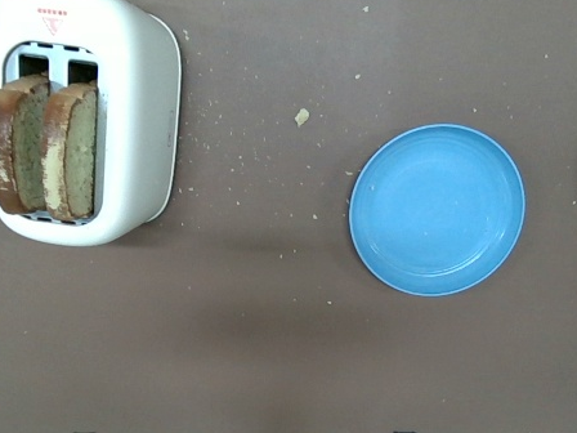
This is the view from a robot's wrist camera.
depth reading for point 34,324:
63.2 cm
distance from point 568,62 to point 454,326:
32.7 cm
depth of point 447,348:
62.8 cm
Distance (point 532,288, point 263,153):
36.6 cm
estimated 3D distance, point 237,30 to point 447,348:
45.8 cm
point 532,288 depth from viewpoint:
61.1 cm
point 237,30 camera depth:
56.1 cm
